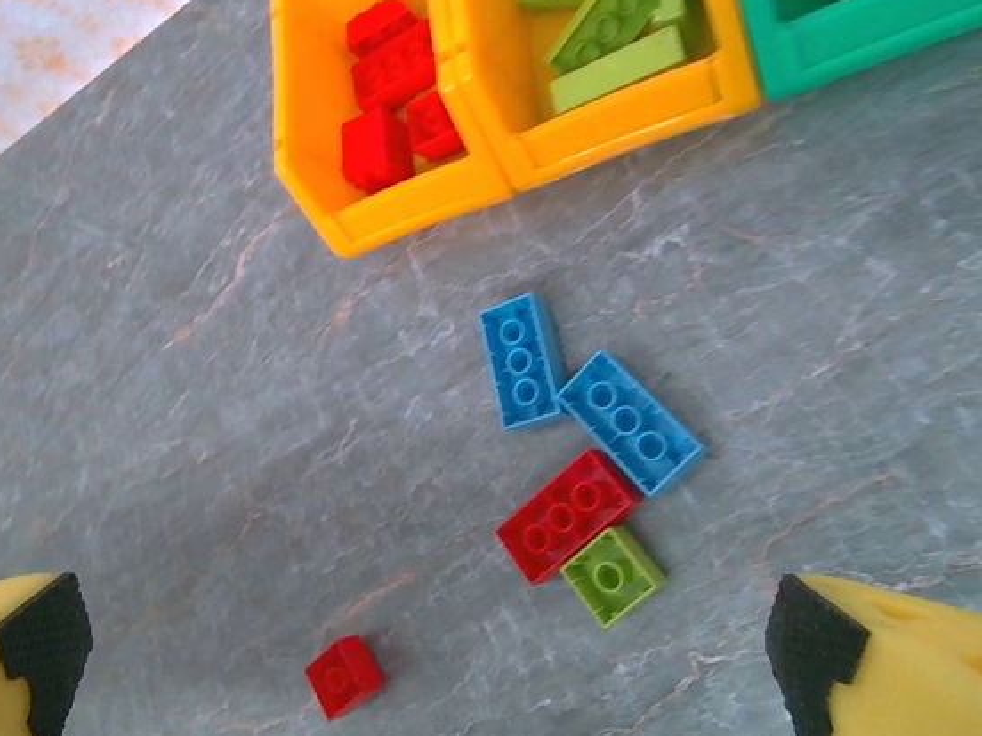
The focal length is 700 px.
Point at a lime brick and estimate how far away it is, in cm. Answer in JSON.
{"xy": [614, 575], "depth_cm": 31.5}
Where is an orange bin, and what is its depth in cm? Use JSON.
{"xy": [612, 128], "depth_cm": 32.5}
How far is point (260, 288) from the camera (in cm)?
50.1
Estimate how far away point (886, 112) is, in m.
0.296
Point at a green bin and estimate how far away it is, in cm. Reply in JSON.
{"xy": [861, 40], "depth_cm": 27.2}
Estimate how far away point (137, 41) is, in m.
0.661
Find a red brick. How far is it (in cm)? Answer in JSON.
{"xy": [568, 514], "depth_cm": 32.8}
